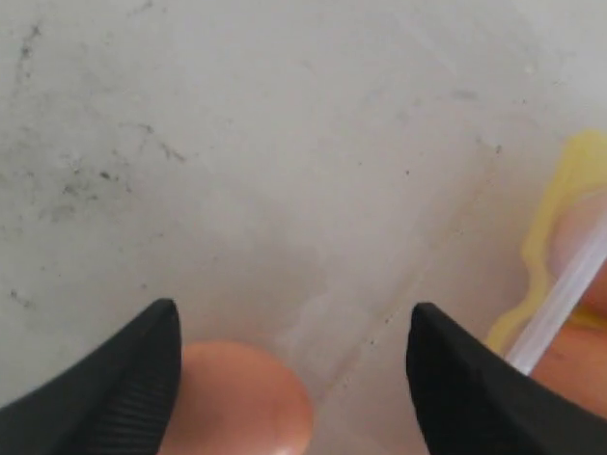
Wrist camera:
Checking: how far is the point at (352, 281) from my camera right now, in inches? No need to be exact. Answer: 7 in
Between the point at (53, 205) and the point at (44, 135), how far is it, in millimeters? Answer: 22 mm
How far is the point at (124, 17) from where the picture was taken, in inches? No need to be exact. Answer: 6 in
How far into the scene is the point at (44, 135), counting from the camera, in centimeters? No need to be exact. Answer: 15 cm
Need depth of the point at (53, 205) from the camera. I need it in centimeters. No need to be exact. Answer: 15 cm
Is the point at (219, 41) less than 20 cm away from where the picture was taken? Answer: Yes
